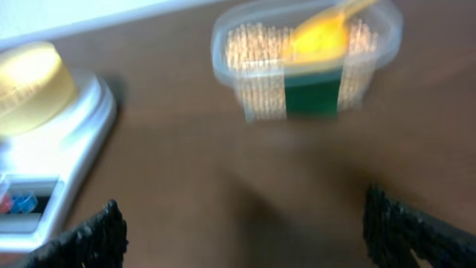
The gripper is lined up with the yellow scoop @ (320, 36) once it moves 81 mm right and 59 mm up.
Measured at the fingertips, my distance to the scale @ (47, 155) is 261 mm.
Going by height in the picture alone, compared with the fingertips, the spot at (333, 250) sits lower.
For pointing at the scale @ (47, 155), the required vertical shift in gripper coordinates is down.
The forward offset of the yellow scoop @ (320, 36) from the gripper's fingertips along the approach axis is 179 mm.
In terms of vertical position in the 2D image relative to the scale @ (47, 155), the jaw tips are further down.
